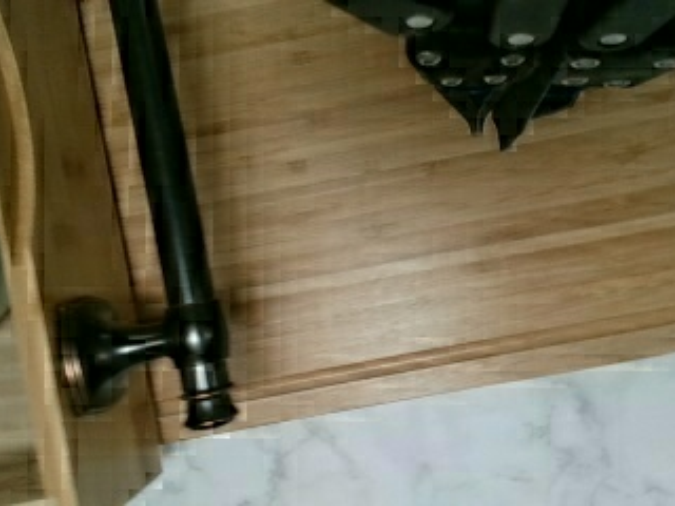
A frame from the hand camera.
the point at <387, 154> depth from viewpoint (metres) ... 0.358
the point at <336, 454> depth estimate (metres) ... 0.377
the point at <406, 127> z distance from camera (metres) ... 0.357
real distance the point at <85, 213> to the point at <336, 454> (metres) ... 0.190
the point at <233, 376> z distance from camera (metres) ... 0.367
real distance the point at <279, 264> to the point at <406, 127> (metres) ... 0.103
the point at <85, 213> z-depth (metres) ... 0.328
